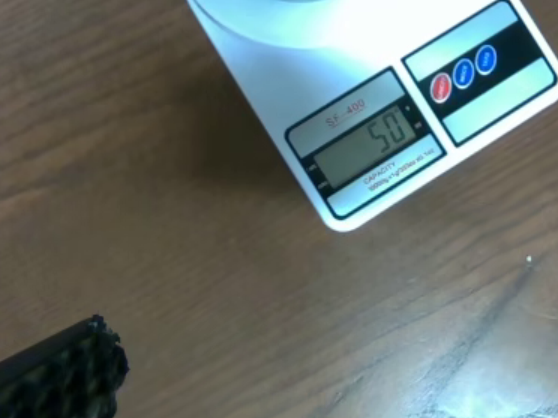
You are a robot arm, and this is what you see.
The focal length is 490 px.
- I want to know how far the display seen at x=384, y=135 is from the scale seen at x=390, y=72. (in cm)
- About 3.4 cm, straight-line.
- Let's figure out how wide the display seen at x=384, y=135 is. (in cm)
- About 2.0 cm across.
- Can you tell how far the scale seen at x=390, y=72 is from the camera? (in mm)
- Depth: 256 mm.
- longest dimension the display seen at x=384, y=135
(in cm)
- That's around 5.2 cm.
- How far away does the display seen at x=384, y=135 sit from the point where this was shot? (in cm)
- About 25.5 cm from the camera.
